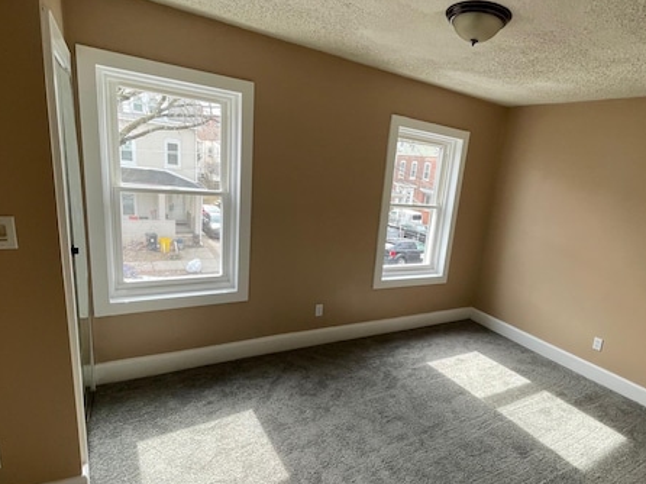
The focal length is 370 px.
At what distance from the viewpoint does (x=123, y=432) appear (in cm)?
220

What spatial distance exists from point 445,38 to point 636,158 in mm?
1869

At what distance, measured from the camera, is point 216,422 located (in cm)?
229

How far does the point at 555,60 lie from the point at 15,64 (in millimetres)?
2690

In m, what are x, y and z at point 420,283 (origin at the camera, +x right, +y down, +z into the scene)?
(1.06, 0.45, 3.79)

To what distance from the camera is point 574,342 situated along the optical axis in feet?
10.0

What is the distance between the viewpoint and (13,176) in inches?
58.3

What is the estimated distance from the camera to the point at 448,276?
3.93 metres

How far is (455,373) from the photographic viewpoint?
2934 mm

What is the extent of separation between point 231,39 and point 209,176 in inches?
35.5

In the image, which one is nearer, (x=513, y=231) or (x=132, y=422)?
(x=132, y=422)

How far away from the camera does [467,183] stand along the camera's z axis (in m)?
3.78

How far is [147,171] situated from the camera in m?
2.62

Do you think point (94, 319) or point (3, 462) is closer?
point (3, 462)

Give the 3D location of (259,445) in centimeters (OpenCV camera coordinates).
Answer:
(-34, 116, 210)

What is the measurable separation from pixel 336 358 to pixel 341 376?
0.28 metres

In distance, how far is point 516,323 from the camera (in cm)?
361

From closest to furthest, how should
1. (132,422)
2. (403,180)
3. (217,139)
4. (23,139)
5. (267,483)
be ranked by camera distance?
(23,139)
(267,483)
(132,422)
(217,139)
(403,180)

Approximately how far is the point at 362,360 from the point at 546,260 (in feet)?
6.65

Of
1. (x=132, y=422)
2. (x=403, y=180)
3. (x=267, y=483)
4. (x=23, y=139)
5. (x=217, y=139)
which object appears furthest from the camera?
(x=403, y=180)

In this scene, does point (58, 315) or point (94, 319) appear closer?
point (58, 315)

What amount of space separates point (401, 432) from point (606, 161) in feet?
8.97

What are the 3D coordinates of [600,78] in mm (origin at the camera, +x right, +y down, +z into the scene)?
(1958, -1140, 2433)
